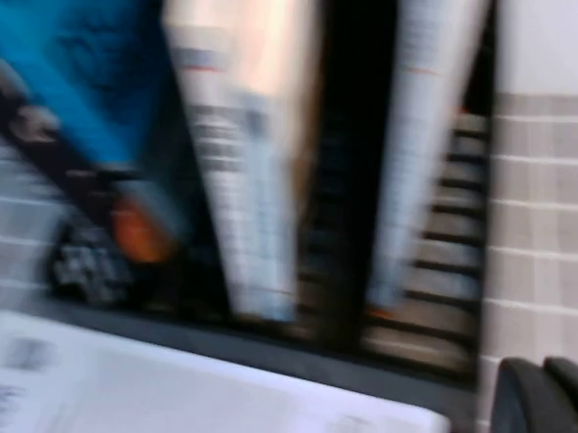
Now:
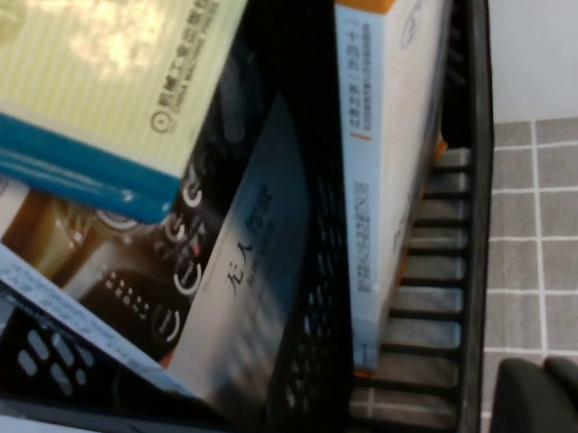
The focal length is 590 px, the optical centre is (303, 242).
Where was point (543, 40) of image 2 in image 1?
[568, 21]
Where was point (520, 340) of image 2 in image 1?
[519, 294]
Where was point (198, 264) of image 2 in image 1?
hidden
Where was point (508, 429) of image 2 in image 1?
on the gripper
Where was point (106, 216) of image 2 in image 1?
hidden
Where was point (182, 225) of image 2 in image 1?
hidden
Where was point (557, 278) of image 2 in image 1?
[557, 242]
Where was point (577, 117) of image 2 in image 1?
out of view
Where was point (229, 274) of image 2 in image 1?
hidden
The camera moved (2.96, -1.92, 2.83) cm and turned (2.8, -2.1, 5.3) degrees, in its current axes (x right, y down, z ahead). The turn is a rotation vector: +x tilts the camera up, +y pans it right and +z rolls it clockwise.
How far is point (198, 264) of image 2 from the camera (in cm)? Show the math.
In image 1: hidden, so can't triangulate
Depth ≈ 29.6 cm
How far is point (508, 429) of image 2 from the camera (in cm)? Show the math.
In image 1: it moves with the camera, so can't triangulate
Depth ≈ 10.8 cm
